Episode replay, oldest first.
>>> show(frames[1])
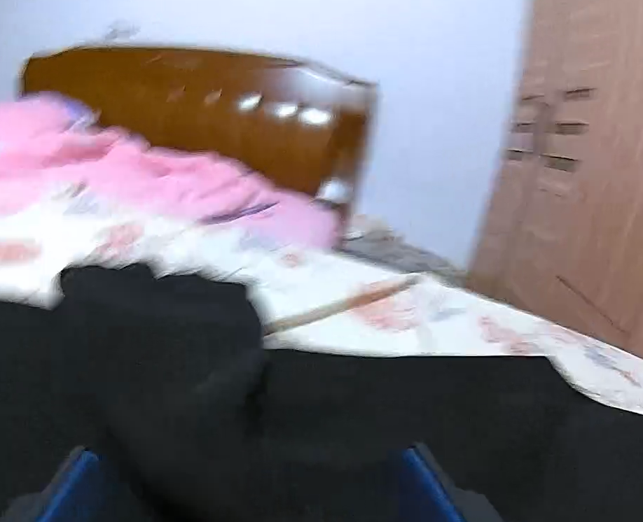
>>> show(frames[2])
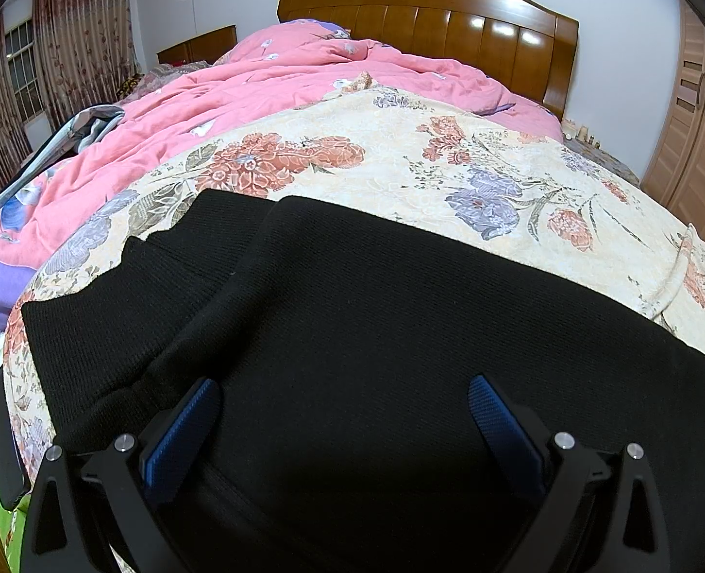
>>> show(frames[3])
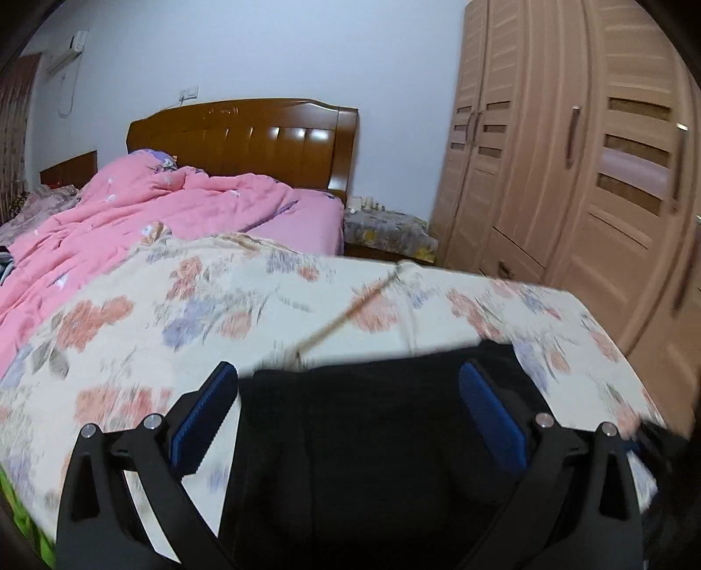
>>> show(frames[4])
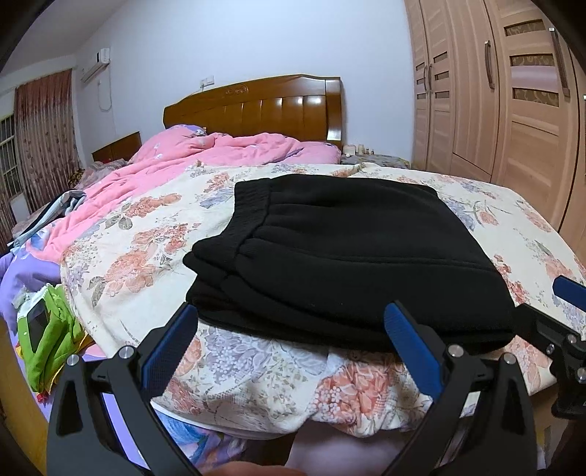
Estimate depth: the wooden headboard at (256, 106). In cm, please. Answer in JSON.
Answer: {"result_cm": 166}
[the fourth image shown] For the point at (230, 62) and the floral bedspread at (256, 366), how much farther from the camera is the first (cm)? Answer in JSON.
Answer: {"result_cm": 141}
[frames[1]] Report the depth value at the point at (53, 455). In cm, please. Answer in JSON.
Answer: {"result_cm": 17}
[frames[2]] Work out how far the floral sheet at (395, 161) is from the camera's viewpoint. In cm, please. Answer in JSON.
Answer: {"result_cm": 26}
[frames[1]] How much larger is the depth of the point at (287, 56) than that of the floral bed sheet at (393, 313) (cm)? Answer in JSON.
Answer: {"result_cm": 135}
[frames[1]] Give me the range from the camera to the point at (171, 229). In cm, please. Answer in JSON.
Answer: {"result_cm": 59}
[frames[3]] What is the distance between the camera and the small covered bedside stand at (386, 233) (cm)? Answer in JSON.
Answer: {"result_cm": 150}
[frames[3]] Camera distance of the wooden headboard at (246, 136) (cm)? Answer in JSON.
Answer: {"result_cm": 144}
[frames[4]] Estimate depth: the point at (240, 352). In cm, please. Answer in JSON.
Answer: {"result_cm": 18}
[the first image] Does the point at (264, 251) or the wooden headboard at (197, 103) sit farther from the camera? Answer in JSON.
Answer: {"result": "wooden headboard at (197, 103)"}
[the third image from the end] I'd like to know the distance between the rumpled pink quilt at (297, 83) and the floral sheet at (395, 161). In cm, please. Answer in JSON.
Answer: {"result_cm": 54}
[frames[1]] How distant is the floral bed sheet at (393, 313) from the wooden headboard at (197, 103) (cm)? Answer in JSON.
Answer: {"result_cm": 163}
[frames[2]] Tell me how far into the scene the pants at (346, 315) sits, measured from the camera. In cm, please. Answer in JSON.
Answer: {"result_cm": 11}
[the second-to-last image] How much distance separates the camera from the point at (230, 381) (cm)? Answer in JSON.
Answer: {"result_cm": 10}
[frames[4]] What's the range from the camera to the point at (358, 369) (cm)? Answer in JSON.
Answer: {"result_cm": 15}
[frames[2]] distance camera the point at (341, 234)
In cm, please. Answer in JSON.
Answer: {"result_cm": 13}
